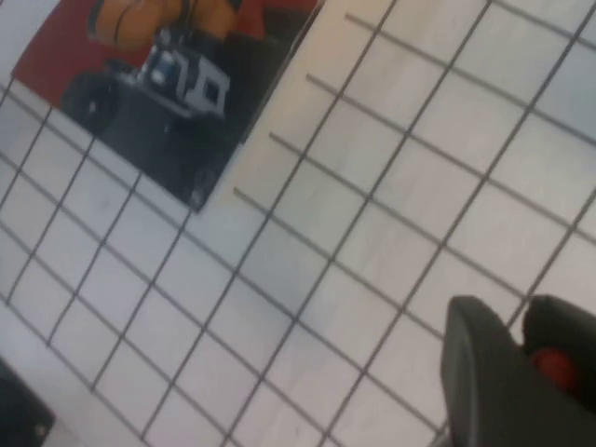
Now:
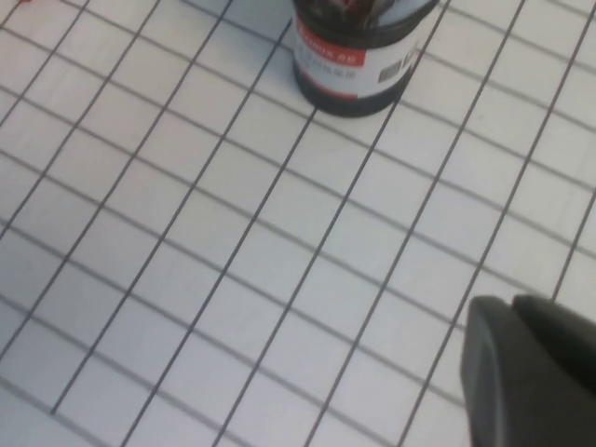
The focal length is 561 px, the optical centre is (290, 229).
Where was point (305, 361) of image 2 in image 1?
out of view
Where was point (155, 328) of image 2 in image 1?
out of view
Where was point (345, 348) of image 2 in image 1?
out of view
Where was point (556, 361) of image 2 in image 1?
on the gripper
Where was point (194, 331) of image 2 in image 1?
out of view
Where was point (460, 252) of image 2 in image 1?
out of view
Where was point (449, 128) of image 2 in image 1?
out of view
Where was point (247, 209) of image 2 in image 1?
out of view
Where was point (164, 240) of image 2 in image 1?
out of view
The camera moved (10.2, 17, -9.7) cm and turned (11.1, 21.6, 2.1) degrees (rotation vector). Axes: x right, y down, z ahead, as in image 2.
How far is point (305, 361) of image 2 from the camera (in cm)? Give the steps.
Match in image 1: out of view, so can't triangulate
Depth ≈ 34.7 cm
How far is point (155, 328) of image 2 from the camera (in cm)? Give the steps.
Match in image 1: out of view, so can't triangulate
Depth ≈ 35.6 cm
